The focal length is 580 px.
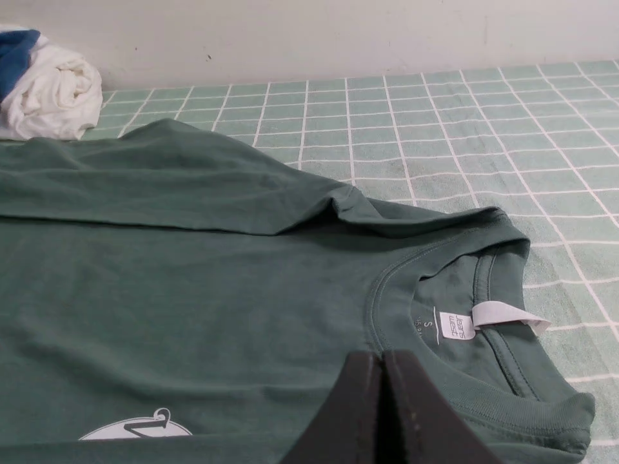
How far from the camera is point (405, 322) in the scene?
1.177 feet

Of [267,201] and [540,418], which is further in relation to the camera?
[267,201]

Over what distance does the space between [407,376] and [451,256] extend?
31.9 centimetres

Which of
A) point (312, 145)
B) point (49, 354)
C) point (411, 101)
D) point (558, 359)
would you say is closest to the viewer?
point (558, 359)

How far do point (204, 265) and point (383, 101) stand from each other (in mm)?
357

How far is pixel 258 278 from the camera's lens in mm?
414

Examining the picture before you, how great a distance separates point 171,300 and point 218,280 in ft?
0.111

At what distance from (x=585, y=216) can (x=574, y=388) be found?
0.595 ft

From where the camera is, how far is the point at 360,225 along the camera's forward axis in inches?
17.17

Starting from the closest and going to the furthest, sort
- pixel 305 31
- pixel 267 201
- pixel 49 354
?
pixel 49 354 < pixel 267 201 < pixel 305 31

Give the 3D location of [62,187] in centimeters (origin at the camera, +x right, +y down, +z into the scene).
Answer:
(-21.3, -3.9, 53.2)

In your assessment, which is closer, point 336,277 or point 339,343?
point 339,343

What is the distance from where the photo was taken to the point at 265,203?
0.487 metres

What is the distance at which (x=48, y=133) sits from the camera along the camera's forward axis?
0.662 metres

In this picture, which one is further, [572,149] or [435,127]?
[435,127]

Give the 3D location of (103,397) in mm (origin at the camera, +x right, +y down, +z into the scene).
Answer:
(-113, 92, 334)

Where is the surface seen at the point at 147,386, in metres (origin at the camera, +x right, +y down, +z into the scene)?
(-0.089, 0.086, 0.334)

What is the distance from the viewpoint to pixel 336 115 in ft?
2.200

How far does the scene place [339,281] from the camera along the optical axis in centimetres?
40.3

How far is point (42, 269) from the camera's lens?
1.464 feet

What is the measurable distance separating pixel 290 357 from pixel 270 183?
19.9 cm

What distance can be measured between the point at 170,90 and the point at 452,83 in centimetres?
36.2

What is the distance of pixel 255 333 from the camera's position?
36.7 cm
